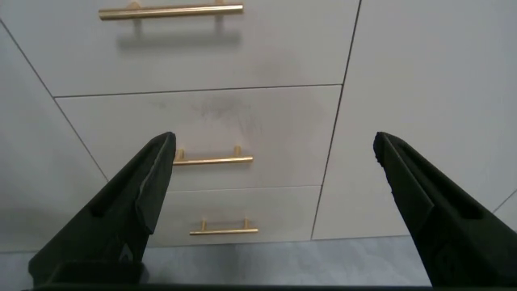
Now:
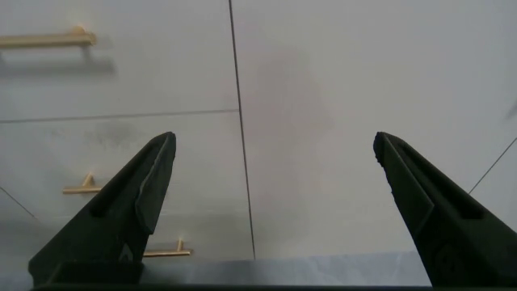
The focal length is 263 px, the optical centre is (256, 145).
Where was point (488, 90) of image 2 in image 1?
out of view
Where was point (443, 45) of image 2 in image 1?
out of view
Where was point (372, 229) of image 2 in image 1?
hidden
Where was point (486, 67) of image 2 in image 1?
out of view
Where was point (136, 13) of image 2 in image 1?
out of view
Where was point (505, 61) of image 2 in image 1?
out of view
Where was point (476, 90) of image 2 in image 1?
out of view
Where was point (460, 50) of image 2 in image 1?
out of view
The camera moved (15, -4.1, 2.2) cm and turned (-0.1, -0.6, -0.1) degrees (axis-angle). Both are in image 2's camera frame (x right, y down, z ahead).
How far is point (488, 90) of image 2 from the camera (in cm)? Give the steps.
Match in image 1: out of view, so can't triangulate
Estimated depth ≈ 30.0 cm
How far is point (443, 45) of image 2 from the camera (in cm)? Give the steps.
Match in image 1: out of view, so can't triangulate
Estimated depth ≈ 25.6 cm
